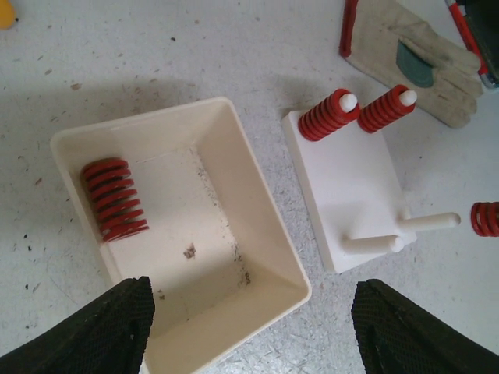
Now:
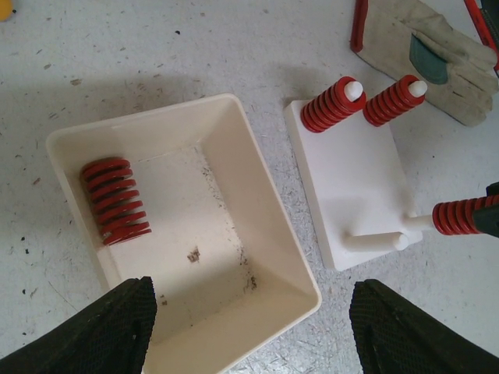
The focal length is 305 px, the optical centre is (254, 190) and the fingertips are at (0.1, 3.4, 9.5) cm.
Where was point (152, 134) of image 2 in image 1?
[149, 136]
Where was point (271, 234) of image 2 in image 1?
[264, 230]
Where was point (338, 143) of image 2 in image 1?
[335, 151]
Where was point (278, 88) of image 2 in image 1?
[270, 92]
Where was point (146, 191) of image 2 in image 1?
[143, 190]
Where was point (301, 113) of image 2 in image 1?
[298, 123]
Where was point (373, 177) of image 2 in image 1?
[369, 182]
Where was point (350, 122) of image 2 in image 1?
[345, 131]
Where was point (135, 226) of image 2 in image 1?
[133, 223]
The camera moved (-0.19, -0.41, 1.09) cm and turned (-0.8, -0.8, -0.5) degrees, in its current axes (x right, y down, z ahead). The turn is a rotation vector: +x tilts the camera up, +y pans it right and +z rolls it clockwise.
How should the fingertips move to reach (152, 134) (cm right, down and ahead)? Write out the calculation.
Match in image 1: (149, 136)
Lens distortion: small
With the camera's turn undone = (149, 136) rotated by (0.8, 0.8, 0.5) degrees = (154, 131)
Disparity in y = 131 - 134 = -3 px, too small to triangulate
Estimated depth: about 19.1 cm
Right of the camera = (x - centre x) * depth / focal length = (152 - 254) * 19.1 / 305 = -6.4 cm
Down from the camera = (y - centre y) * depth / focal length = (134 - 190) * 19.1 / 305 = -3.5 cm
Offset = (right, down, depth) - fingertips = (-6.4, -3.5, 19.1) - (0.1, 3.4, 9.5) = (-6.5, -6.9, 9.6) cm
Between the fingers? no
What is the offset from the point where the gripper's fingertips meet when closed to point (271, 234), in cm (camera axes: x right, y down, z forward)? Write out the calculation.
Match in image 1: (264, 230)
Lens distortion: small
With the camera's turn undone = (264, 230) rotated by (0.8, 0.8, 0.5) degrees = (268, 226)
Disparity in y = 226 - 234 = -8 px, too small to triangulate
Estimated depth: about 20.7 cm
Right of the camera = (x - centre x) * depth / focal length = (271 - 254) * 20.7 / 305 = 1.2 cm
Down from the camera = (y - centre y) * depth / focal length = (234 - 190) * 20.7 / 305 = 3.0 cm
Offset = (right, down, depth) - fingertips = (1.2, 3.0, 20.7) - (0.1, 3.4, 9.5) = (1.1, -0.4, 11.2) cm
Between the fingers? no
